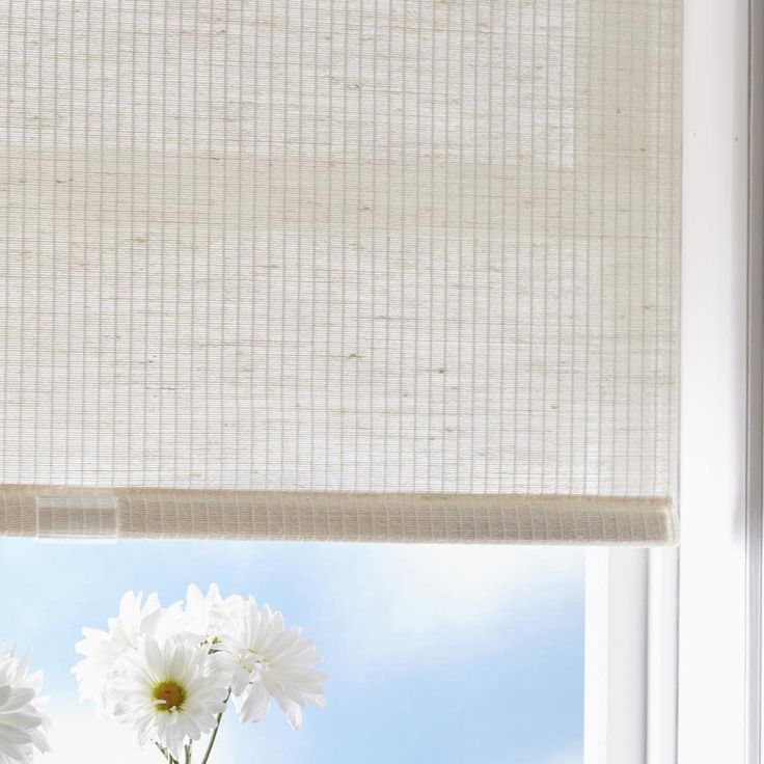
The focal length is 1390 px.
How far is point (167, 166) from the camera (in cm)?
74.1
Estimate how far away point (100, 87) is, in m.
0.738
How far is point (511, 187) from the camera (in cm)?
75.5
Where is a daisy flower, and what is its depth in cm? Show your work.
Position in the image: (270, 664)
Endpoints: (237, 603), (301, 724)
Span in the image = √((301 − 237)² + (724 − 603)²) = 137 px
Real span ≈ 7.0 cm
Depth = focal length × real span ÷ span in the image = 1390 × 7.0 ÷ 137 = 71.0 cm
